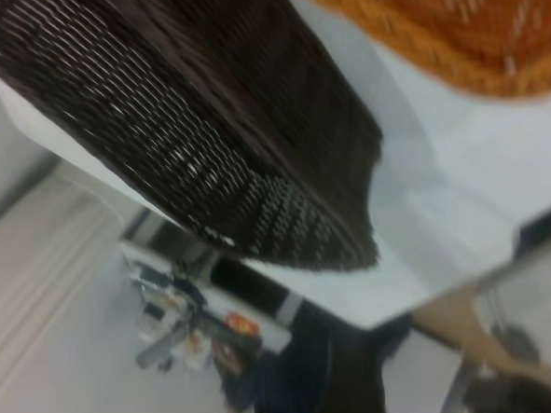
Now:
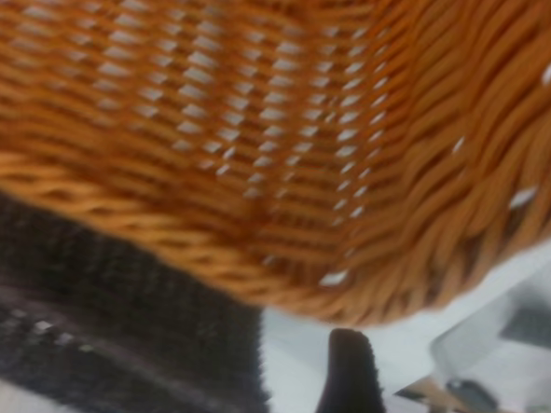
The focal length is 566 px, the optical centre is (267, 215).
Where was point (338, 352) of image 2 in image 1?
on the gripper
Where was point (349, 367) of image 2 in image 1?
on the gripper
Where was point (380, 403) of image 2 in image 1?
on the gripper
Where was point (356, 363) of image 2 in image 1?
on the gripper
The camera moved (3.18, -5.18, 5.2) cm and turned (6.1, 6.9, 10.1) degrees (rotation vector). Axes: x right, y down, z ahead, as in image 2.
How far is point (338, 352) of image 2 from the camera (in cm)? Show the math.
In image 1: it moves with the camera, so can't triangulate
Estimated depth ≈ 11.0 cm
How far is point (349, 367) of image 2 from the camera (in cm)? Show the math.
In image 1: it moves with the camera, so can't triangulate
Estimated depth ≈ 10.1 cm
